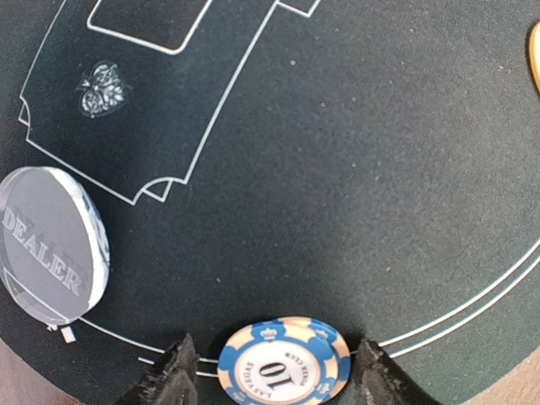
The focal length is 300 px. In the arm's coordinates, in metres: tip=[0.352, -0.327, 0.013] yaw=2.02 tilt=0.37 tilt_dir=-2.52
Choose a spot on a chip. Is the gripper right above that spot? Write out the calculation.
Chip: at (273, 362)
Where the gripper would land: (275, 354)
Offset right in the image ≈ 0.000 m
Offset up in the image ≈ 0.001 m
Image right, in the arm's axes = (cos(yaw), sin(yaw)) = (cos(2.02), sin(2.02)) = (-0.434, 0.901)
Image up, in the arm's axes = (-sin(yaw), cos(yaw)) = (-0.901, -0.434)
Move = offset right · image right + offset up · image up = 0.000 · (-0.434, 0.901) + 0.001 · (-0.901, -0.434) = (-0.001, 0.000) m
New position = tip + move = (0.352, -0.327) + (-0.001, 0.000) = (0.351, -0.327) m
Distance to move = √((-0.001)² + 0.000²) = 0.001 m
Lined up (within 0.02 m)? 0.001 < 0.02, so yes
